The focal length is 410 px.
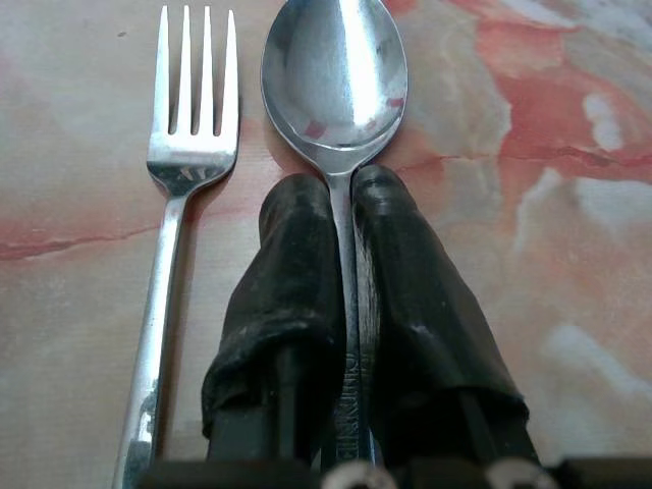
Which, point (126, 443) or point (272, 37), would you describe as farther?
point (272, 37)

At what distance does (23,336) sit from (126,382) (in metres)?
0.025

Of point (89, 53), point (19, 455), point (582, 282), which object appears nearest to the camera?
point (19, 455)

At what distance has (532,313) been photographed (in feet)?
0.321

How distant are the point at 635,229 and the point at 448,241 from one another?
56 millimetres

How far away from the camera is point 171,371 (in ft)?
0.273

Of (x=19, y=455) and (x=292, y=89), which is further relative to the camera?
(x=292, y=89)

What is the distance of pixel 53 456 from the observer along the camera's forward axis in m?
0.075

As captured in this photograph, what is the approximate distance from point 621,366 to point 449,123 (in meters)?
0.078

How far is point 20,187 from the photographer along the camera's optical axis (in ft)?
0.331

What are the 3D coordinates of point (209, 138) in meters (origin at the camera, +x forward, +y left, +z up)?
(0.110, 0.031, 0.027)

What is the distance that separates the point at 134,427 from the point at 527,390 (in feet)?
0.268

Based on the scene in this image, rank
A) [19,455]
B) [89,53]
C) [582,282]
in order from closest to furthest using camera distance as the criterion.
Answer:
1. [19,455]
2. [582,282]
3. [89,53]

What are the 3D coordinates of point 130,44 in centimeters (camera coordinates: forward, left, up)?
(12.6, 6.0, 6.1)

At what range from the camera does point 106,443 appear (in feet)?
0.251

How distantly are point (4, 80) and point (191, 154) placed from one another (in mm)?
61

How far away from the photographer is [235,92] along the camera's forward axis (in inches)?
4.55

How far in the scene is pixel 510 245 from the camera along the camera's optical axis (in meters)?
0.106

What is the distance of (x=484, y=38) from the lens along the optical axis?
0.147 meters

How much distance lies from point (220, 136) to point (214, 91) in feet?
0.058

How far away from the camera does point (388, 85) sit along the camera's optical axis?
0.412 feet

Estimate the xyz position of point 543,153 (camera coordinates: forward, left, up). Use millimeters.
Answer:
(123, -67, 26)

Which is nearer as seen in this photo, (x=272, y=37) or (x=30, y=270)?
(x=30, y=270)
